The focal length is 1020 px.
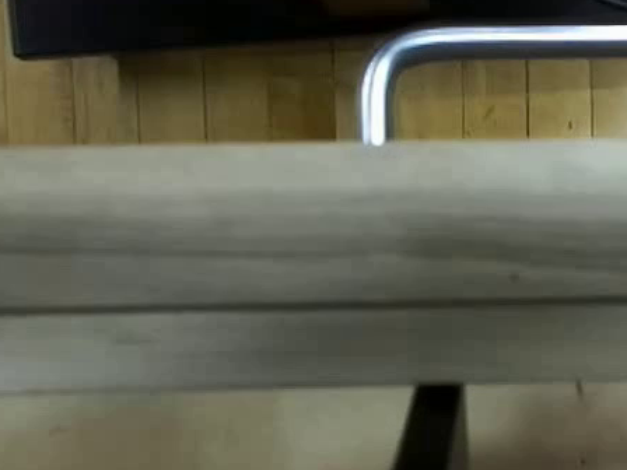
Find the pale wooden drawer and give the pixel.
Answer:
(542, 238)

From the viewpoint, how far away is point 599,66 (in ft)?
2.968

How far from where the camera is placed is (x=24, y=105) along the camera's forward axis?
100.3 centimetres

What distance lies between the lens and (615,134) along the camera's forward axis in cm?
90.2

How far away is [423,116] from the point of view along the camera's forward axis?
0.936m

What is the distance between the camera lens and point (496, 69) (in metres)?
0.924
